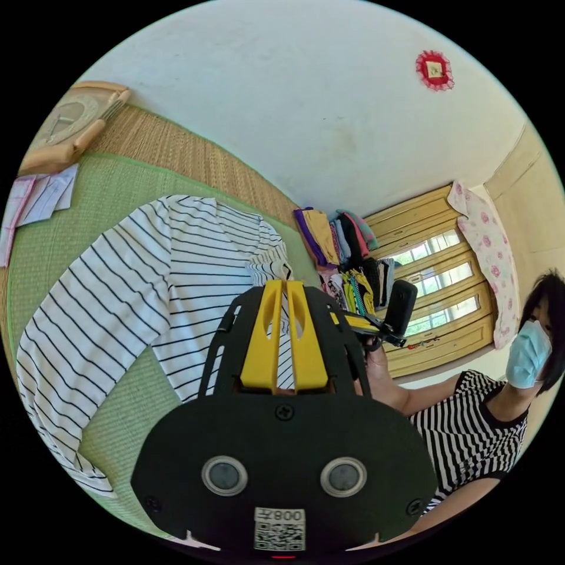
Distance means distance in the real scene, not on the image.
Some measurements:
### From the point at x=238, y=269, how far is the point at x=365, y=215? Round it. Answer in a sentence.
The point at x=365, y=215 lies at a distance from the point at x=238, y=269 of about 239cm.

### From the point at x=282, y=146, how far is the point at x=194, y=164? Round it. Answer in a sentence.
The point at x=194, y=164 lies at a distance from the point at x=282, y=146 of about 54cm.

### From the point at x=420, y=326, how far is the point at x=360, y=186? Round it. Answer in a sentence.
The point at x=360, y=186 lies at a distance from the point at x=420, y=326 of about 212cm.

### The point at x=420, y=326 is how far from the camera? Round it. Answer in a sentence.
From the lens, the point at x=420, y=326 is about 193cm away.

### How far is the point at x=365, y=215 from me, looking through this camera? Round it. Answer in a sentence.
In this image, the depth of the point at x=365, y=215 is roughly 222cm.

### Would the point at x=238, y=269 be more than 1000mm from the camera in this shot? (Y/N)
N.

